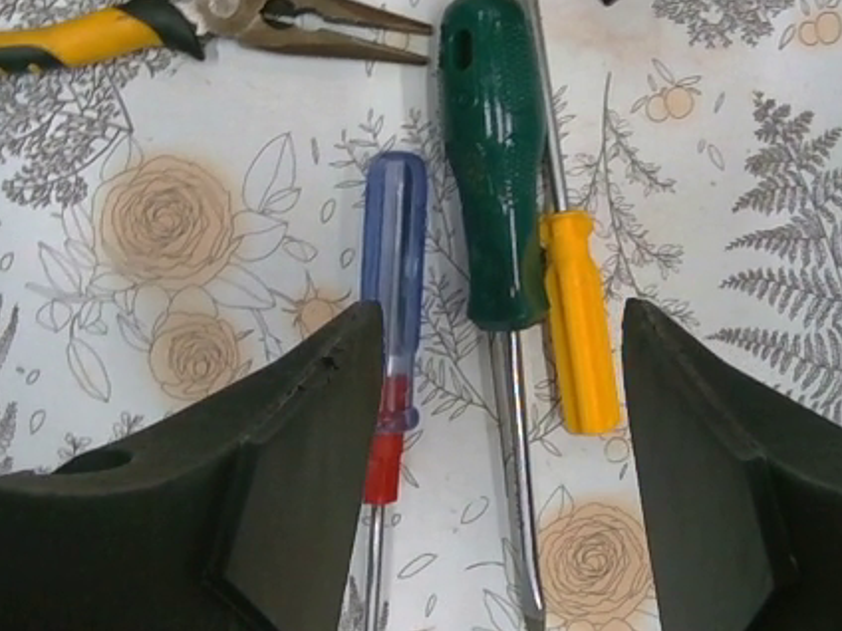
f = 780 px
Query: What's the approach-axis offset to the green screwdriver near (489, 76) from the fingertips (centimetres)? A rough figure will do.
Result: 9
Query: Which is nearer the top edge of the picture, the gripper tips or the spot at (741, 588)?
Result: the gripper tips
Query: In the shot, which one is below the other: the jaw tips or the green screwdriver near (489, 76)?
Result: the jaw tips
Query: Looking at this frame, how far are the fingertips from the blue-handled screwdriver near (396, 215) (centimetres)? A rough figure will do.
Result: 9
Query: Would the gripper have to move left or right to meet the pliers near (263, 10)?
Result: left
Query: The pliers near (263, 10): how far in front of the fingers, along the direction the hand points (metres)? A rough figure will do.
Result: 0.11
